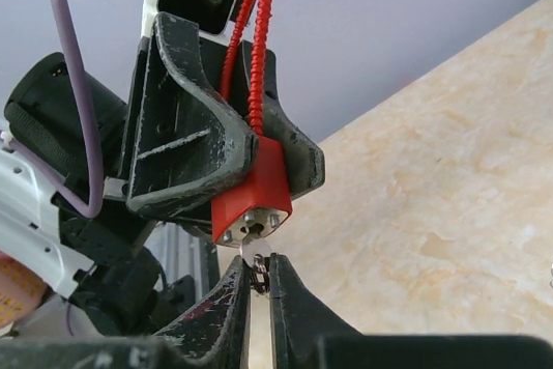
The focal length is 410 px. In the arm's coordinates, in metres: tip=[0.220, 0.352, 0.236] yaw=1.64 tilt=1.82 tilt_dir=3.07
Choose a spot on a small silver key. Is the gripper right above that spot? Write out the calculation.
Small silver key: pixel (253, 256)
Going straight down, the gripper lands at: (265, 261)
Gap right in the image ≈ 0.001 m
Gap up in the image ≈ -0.006 m
Image right, in the arm's axes = (cos(yaw), sin(yaw)) = (cos(1.64), sin(1.64)) = (-0.069, 0.998)
Image up, in the arm's axes = (-sin(yaw), cos(yaw)) = (-0.998, -0.069)
Move = gap right * image right + gap up * image up = 0.001 * (-0.069, 0.998) + (-0.006) * (-0.998, -0.069) = (0.006, 0.001) m
Goal = tip + move = (0.220, 0.352) + (0.006, 0.001) = (0.226, 0.353) m
Distance to move = sqrt(0.006^2 + 0.001^2) = 0.006 m
Lined up (within 0.02 m)? 0.006 < 0.02, so yes
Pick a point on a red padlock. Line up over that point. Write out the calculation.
Red padlock: pixel (255, 197)
Going straight down, the gripper lands at: (265, 261)
Gap right in the image ≈ 0.014 m, after correcting for the viewing angle (in raw pixels, the point is left of the landing spot)
Gap up in the image ≈ -0.009 m, after correcting for the viewing angle (in raw pixels, the point is above the landing spot)
Image right, in the arm's axes = (cos(yaw), sin(yaw)) = (cos(1.64), sin(1.64)) = (-0.069, 0.998)
Image up, in the arm's axes = (-sin(yaw), cos(yaw)) = (-0.998, -0.069)
Move = gap right * image right + gap up * image up = 0.014 * (-0.069, 0.998) + (-0.009) * (-0.998, -0.069) = (0.008, 0.015) m
Goal = tip + move = (0.220, 0.352) + (0.008, 0.015) = (0.228, 0.367) m
Distance to move = sqrt(0.008^2 + 0.015^2) = 0.017 m
Lined up to begin with (within 0.02 m)? 0.017 < 0.02, so yes
